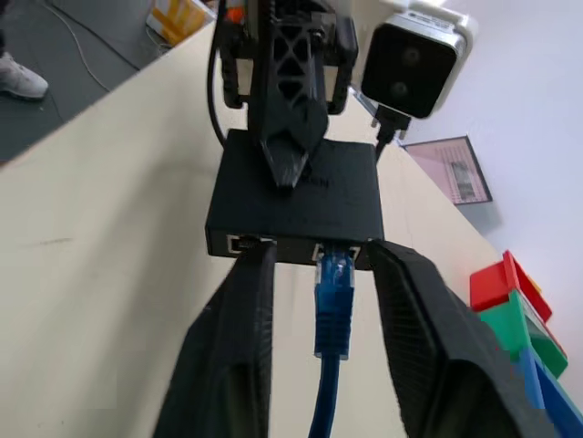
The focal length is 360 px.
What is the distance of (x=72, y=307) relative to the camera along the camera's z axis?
182 millimetres

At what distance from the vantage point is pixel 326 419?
3.59 inches

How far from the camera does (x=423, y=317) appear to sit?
0.07 m

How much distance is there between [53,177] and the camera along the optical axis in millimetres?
209

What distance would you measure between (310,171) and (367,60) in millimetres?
75

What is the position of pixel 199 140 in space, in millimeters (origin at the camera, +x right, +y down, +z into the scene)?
(-77, -69, 315)

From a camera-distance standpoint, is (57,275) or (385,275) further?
(57,275)

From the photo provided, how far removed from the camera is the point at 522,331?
17.80 inches

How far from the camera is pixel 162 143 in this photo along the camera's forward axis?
28.3 cm

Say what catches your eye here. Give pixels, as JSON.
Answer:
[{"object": "blue Ethernet cable", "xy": [332, 292]}]

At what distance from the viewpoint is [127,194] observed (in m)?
0.24

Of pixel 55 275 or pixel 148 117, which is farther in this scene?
pixel 148 117

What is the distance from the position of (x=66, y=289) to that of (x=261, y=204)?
0.436 feet

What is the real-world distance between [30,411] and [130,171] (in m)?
0.15

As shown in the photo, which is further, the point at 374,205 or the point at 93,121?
the point at 93,121

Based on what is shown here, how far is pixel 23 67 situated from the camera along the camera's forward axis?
96.9 centimetres

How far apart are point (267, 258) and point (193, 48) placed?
14.31 inches

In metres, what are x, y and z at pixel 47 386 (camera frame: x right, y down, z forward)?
(-0.107, 0.075, 0.160)
